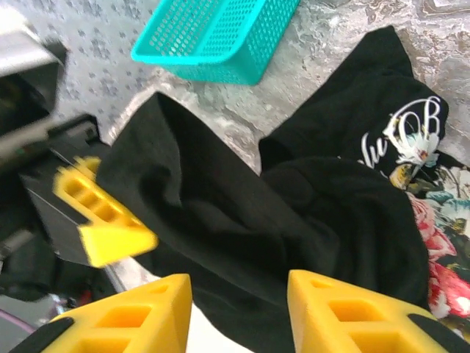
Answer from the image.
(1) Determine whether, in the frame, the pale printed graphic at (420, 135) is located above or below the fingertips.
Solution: above
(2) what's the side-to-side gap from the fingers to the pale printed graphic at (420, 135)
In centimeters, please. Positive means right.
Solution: 17.4
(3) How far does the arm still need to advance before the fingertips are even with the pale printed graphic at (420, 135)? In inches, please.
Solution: 7.5
